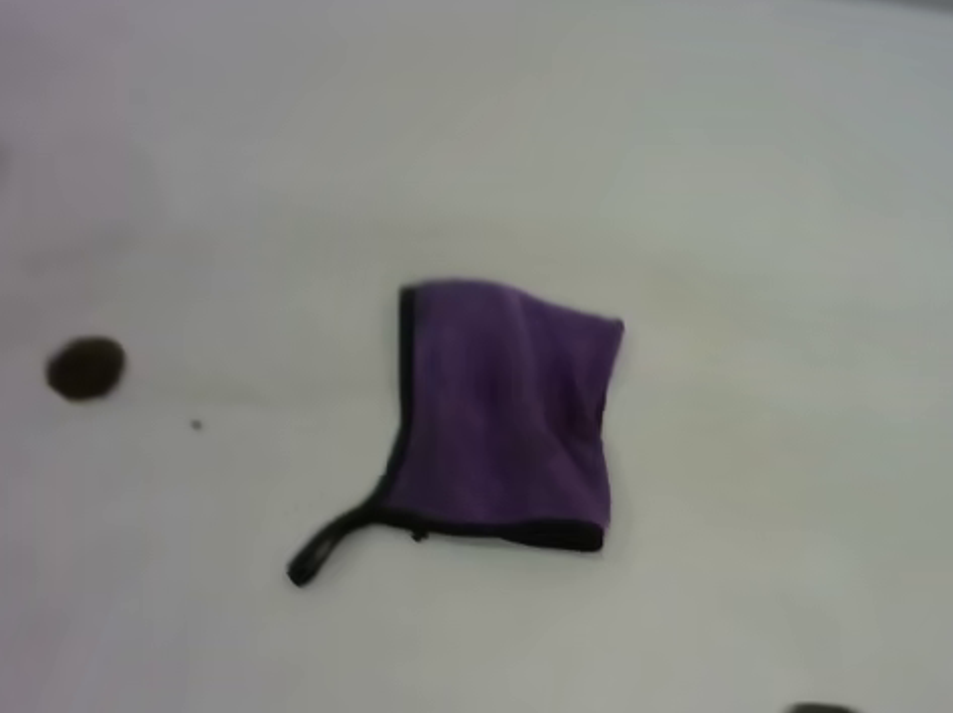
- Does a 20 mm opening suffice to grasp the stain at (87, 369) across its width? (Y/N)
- N.
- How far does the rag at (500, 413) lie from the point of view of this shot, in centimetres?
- 57.3 cm.
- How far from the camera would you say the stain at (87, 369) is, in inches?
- 22.8 in.
